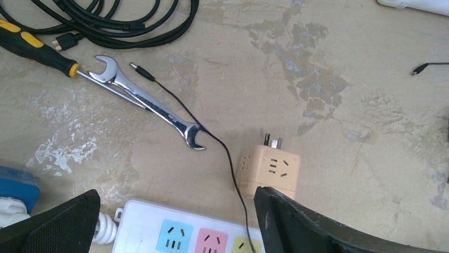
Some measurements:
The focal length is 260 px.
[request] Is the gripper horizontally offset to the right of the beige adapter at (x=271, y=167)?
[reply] No.
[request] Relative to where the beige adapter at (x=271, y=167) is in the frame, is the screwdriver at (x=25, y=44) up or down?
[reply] Up.
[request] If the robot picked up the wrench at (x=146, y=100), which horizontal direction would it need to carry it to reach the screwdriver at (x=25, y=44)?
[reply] Left.
